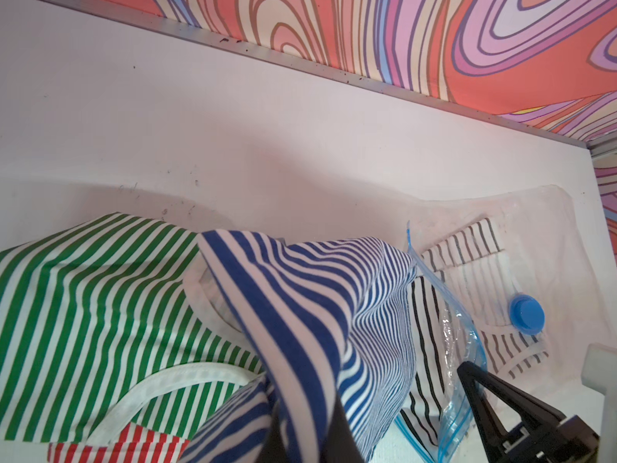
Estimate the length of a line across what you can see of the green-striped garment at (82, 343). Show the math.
True size ≈ 12.7 cm
Edges: (41, 239), (108, 409)
Size in pixels = √((108 - 41)² + (409 - 239)²) = 183 px
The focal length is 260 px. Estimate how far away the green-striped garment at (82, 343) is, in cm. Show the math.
Distance = focal length × true size / size in pixels = 260 × 12.7 / 183 = 18.0 cm
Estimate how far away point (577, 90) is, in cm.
44.0
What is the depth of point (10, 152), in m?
0.233
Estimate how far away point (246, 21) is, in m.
0.328
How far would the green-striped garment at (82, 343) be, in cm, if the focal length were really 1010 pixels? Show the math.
Distance = focal length × true size / size in pixels = 1010 × 12.7 / 183 = 70.1 cm
